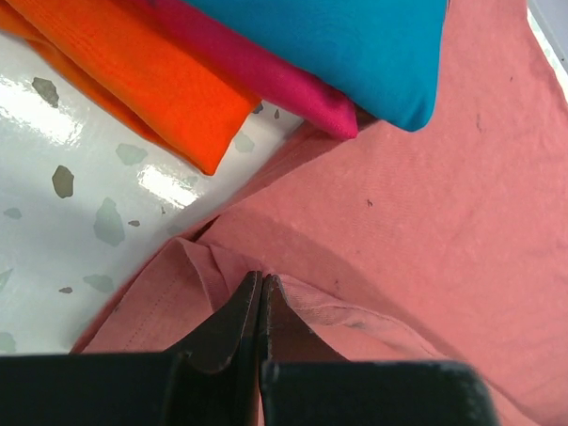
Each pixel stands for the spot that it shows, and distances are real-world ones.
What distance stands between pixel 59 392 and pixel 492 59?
341mm

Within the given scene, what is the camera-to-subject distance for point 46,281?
0.16m

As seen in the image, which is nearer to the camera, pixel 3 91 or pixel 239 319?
pixel 239 319

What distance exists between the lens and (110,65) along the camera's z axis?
14.0 centimetres

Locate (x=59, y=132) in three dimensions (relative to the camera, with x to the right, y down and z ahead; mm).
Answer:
(-96, -35, 156)

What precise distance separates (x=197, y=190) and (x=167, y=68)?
0.199 feet

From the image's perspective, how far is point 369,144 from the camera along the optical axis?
0.776ft

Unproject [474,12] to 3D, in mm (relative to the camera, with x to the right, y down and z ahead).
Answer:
(140, -147, 270)

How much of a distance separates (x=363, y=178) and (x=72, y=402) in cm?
22.2

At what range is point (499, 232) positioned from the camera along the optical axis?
31.6 cm

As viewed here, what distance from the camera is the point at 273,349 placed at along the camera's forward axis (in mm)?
75

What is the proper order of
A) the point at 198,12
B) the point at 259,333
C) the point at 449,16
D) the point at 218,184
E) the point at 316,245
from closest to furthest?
the point at 259,333 < the point at 198,12 < the point at 218,184 < the point at 316,245 < the point at 449,16

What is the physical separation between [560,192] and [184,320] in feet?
1.22

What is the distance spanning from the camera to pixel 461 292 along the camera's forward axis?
0.983 feet

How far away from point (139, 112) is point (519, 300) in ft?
1.20

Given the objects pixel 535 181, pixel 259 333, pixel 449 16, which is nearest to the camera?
pixel 259 333

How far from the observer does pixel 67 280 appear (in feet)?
0.54

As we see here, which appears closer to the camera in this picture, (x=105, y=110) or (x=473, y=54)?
(x=105, y=110)

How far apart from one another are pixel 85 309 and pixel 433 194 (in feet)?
0.77

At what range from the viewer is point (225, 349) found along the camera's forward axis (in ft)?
0.24

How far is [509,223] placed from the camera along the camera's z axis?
12.64 inches

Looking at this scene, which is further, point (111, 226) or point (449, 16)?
point (449, 16)

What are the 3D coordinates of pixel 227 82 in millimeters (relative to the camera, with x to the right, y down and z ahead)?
(-26, -59, 165)
